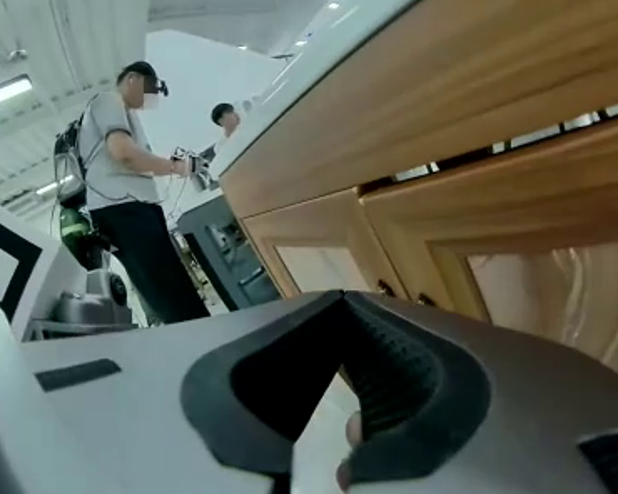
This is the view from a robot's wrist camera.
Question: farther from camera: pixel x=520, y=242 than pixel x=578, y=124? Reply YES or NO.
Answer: YES

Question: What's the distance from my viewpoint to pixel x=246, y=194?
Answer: 31.9 cm

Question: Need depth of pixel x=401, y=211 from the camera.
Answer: 13.9 cm

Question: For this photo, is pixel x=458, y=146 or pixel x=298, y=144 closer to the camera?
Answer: pixel x=458, y=146

